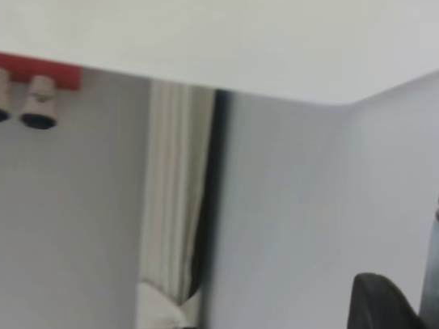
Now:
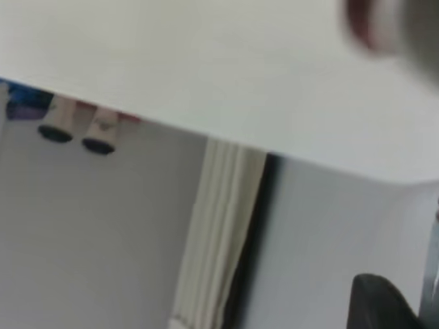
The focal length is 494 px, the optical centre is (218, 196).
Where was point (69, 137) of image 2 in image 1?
[6, 115]
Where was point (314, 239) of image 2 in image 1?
[268, 179]
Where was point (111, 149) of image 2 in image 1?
[52, 122]
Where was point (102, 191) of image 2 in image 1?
[49, 166]
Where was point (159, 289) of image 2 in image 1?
[123, 257]
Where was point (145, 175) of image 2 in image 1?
[91, 144]
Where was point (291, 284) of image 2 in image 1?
[252, 227]
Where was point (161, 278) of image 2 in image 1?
[123, 246]
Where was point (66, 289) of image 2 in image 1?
[27, 271]
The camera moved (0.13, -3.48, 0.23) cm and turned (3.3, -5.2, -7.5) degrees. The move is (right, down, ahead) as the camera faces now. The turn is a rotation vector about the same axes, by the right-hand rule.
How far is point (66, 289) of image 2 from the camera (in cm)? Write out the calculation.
In image 1: (27, 271)
Lens distortion: small
Corrected for the turn = (27, 271) rotated by (-3.3, 5.2, 7.5) degrees = (66, 275)
Disparity in y = 275 − 289 = -14 px
Pixels from centre = 275 − 196 = 79 px
Depth = (focal length × move down − pixels from centre × move ahead) / disparity = (494 × (-3.48) − 79 × 0.23) / (-14) = (-1719.12 − 18.17) / (-14) = -1737.29 / (-14) = 124.1 cm
